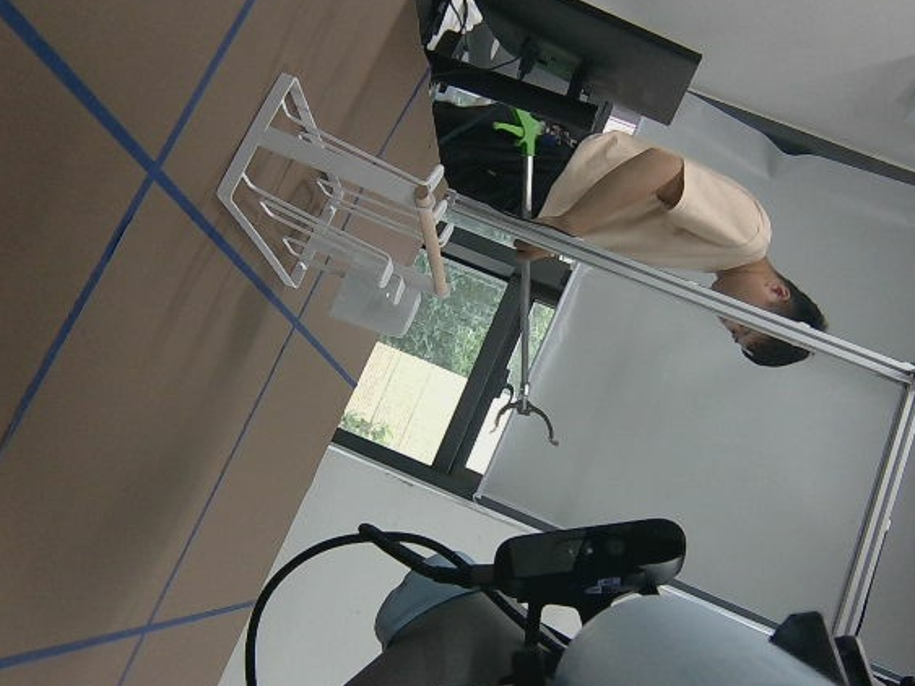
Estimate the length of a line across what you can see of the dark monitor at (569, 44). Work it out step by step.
Physical size ≈ 30.9 cm
Opposite edges: (477, 4), (682, 95)
Size in pixels = √((682 − 477)² + (95 − 4)²) = 224 px
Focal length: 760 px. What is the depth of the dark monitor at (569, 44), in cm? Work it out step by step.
Distance = focal length × physical size / size in pixels = 760 × 30.9 / 224 = 104.8 cm
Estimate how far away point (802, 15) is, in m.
2.294
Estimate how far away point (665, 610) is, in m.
0.212
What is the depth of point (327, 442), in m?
1.294
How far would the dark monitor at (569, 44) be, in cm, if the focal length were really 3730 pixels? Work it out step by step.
Distance = focal length × physical size / size in pixels = 3730 × 30.9 / 224 = 514.5 cm
